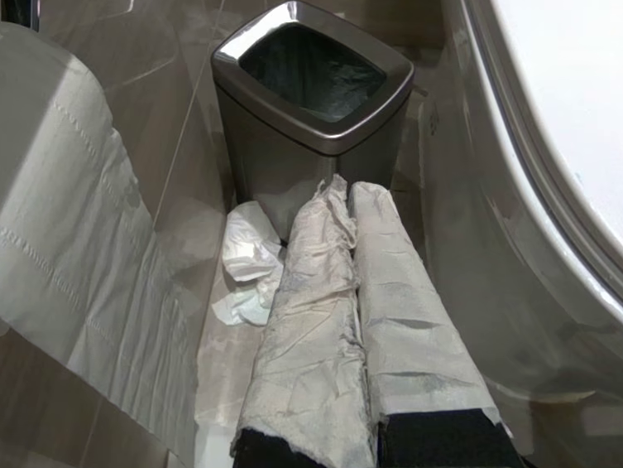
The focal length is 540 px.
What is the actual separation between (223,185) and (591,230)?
58.8cm

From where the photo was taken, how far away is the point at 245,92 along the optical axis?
640mm

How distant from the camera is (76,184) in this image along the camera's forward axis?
215 millimetres

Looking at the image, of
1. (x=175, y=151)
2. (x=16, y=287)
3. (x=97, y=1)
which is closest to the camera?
(x=16, y=287)

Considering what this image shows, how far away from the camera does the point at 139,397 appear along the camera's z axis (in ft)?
1.083

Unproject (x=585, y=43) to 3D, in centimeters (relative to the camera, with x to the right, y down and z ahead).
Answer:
(22.0, -15.3, 43.8)

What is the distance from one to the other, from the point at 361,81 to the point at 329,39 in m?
0.071

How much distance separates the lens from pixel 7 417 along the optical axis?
1.130ft

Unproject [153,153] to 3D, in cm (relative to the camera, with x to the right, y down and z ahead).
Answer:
(-15.9, -8.1, 53.5)

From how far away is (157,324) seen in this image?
0.348 m

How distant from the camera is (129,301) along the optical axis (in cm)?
29.1

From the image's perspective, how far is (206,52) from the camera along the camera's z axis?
0.684 m

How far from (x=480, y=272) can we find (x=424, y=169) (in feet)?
1.116

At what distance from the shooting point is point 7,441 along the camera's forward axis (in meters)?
0.347

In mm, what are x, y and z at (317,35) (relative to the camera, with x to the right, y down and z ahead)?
(7, -263, 713)

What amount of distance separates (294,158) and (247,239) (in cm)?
22.3

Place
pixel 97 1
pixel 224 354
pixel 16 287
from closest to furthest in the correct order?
pixel 16 287, pixel 97 1, pixel 224 354

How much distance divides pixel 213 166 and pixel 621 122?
52.7cm

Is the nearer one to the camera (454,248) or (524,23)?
(524,23)

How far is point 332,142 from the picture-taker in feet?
2.017

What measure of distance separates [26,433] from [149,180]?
25.1 centimetres

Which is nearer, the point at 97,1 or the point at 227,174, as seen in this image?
the point at 97,1

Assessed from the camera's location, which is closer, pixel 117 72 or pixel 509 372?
pixel 117 72
